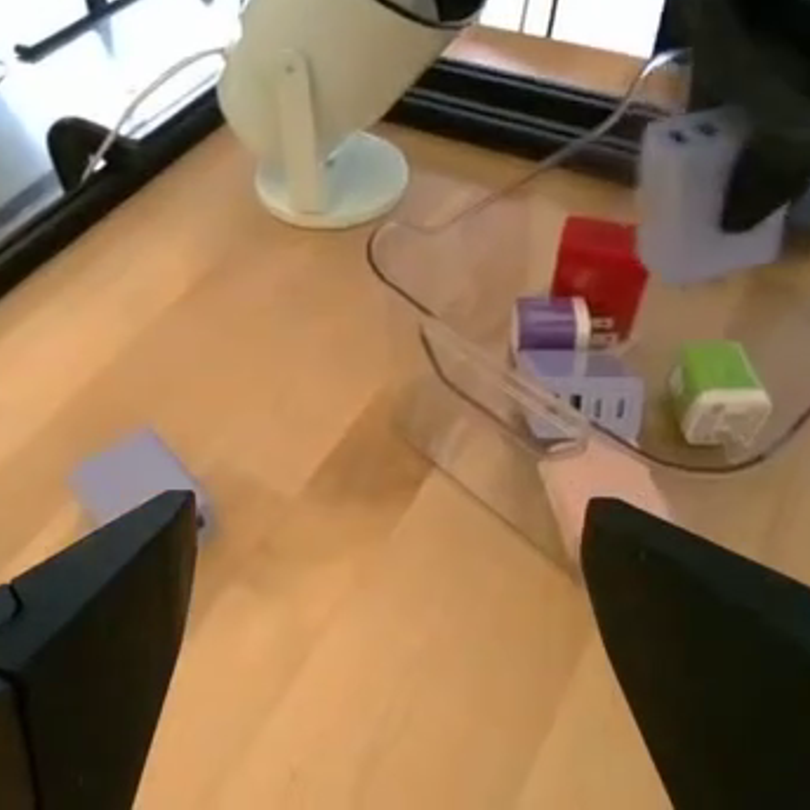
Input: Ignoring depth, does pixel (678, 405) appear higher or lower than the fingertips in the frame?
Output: Higher.
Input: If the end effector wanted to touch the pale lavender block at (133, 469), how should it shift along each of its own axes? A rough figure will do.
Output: Left: 9 centimeters, down: 9 centimeters and forward: 22 centimeters.
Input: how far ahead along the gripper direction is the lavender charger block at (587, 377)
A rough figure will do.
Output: Around 23 centimeters.
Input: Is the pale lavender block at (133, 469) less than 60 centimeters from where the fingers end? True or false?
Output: True.
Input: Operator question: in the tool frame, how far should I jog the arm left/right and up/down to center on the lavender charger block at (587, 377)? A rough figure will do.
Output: Right: 11 centimeters and down: 6 centimeters.
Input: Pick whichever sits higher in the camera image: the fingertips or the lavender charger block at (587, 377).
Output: The lavender charger block at (587, 377).
